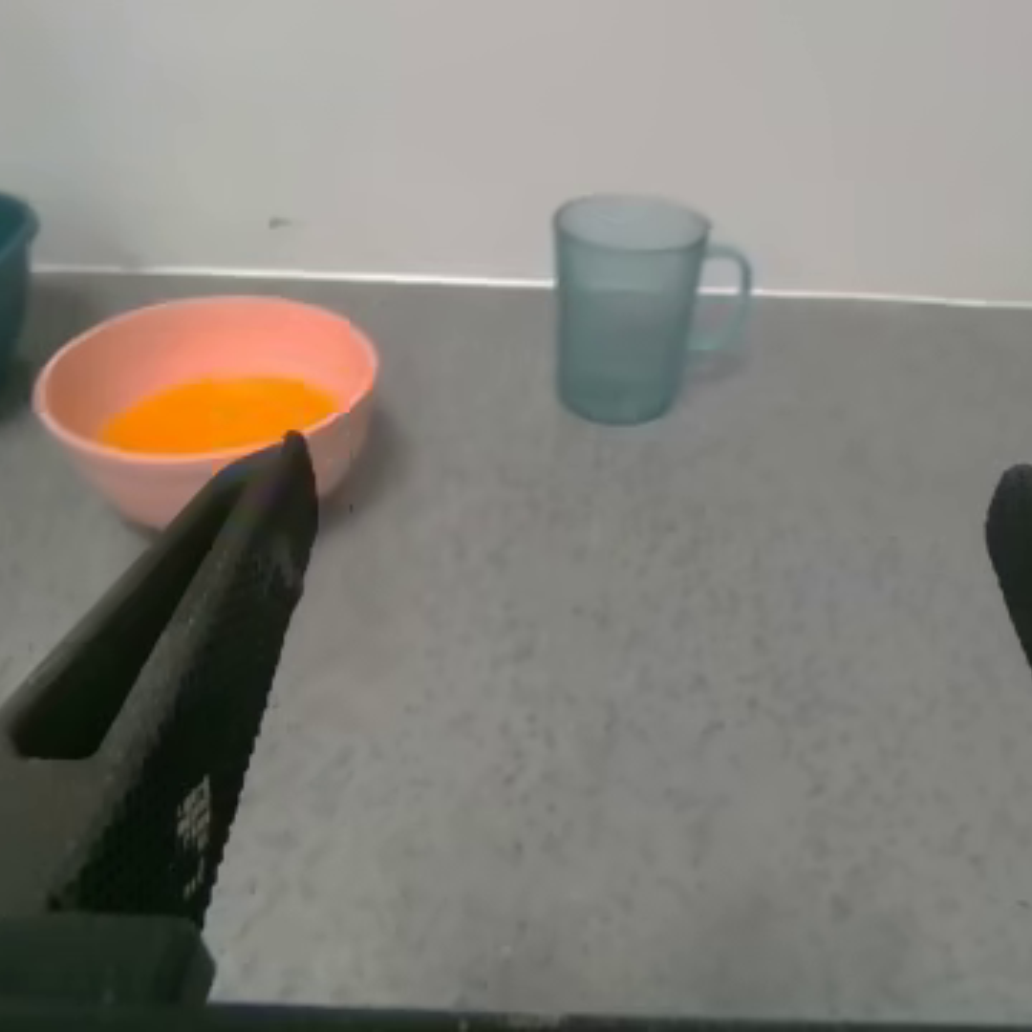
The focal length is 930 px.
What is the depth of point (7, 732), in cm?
7.8
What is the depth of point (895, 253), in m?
0.68
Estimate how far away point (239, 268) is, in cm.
67.3
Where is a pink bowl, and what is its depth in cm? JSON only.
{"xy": [199, 339], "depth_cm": 48.2}
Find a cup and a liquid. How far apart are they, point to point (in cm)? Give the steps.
Cup: pixel (609, 319), depth: about 50.2 cm
Liquid: pixel (213, 414), depth: about 47.3 cm
Difference across the image: about 21.0 cm
Depth difference = 50.2 - 47.3 = 2.9 cm
Total distance = sqrt(difference across the image^2 + depth difference^2) = sqrt(21.0^2 + 2.9^2) = 21.2 cm
